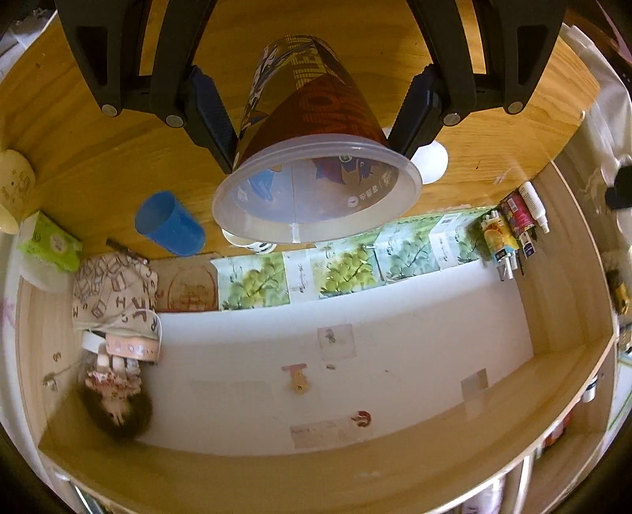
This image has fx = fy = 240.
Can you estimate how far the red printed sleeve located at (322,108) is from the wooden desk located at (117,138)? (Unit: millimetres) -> 243 millimeters
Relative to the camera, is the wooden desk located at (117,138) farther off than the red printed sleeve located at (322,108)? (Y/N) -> Y
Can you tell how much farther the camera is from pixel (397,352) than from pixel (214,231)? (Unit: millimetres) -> 61 millimeters
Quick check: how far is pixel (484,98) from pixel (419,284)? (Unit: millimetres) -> 518 millimeters
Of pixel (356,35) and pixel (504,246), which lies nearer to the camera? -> pixel (356,35)
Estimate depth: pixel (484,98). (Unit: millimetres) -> 62 millimeters
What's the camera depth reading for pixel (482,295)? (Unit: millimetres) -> 503 millimeters
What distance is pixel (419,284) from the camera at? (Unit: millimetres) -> 517 millimeters
